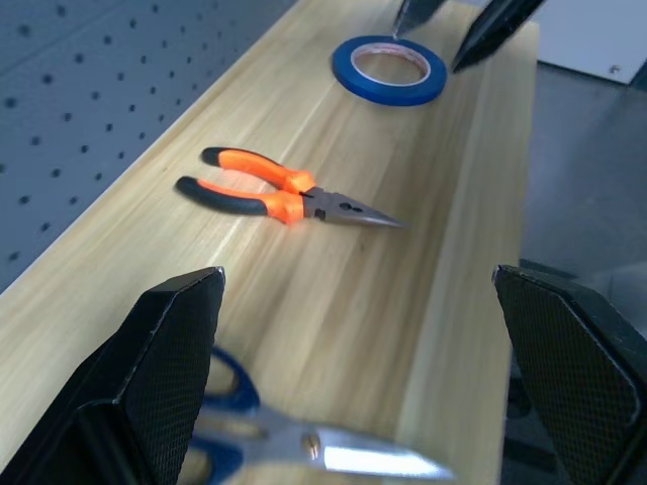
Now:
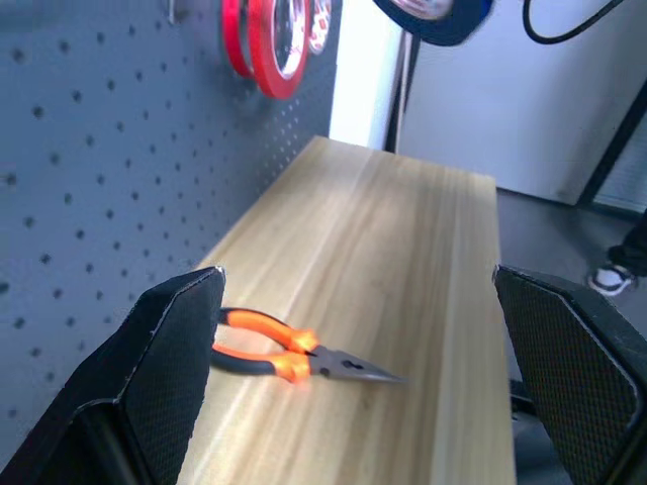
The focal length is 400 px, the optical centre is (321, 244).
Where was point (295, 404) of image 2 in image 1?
[288, 244]
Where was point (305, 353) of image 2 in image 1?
[300, 193]
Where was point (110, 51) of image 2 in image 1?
out of view
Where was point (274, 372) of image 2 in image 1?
[266, 211]
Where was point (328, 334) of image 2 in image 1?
[328, 178]
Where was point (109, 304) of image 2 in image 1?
[84, 131]
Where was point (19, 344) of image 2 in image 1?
out of view
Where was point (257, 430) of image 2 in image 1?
[246, 266]
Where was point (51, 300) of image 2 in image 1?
[6, 112]
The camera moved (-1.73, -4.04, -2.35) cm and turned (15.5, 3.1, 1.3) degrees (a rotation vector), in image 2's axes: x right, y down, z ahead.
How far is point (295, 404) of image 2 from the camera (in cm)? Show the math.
In image 1: (288, 244)
Lens distortion: small
Without the rotation = (288, 244) rotated by (-15.5, -3.1, -1.3) degrees = (266, 356)
Shift in y = 356 − 404 = -48 px
Pixels from centre = 356 − 244 = 112 px
Depth = (focal length × move down − pixels from centre × move ahead) / shift = (400 × (-4.04) − 112 × (-2.35)) / (-48) = (-1616 − (-263.2)) / (-48) = -1352.8 / (-48) = 28.2 cm
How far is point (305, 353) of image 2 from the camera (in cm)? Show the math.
In image 1: (300, 193)
Lens distortion: small
Without the rotation = (300, 193) rotated by (-15.5, -3.1, -1.3) degrees = (278, 303)
Shift in y = 303 − 353 = -50 px
Pixels from centre = 303 − 244 = 59 px
Depth = (focal length × move down − pixels from centre × move ahead) / shift = (400 × (-4.04) − 59 × (-2.35)) / (-50) = (-1616 − (-138.65)) / (-50) = -1477.35 / (-50) = 29.5 cm
